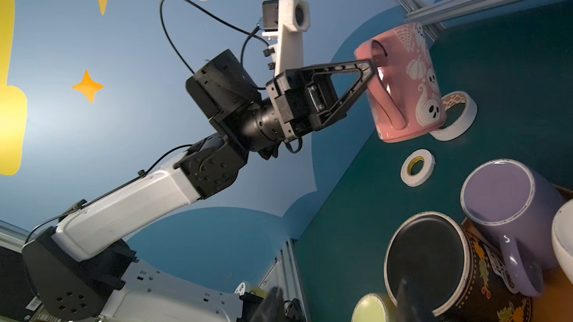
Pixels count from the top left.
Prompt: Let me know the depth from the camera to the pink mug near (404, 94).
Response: 28.2 cm from the camera.

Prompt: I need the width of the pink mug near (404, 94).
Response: Looks like 7.7 cm.

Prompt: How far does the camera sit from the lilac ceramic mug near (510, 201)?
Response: About 25.9 cm from the camera.

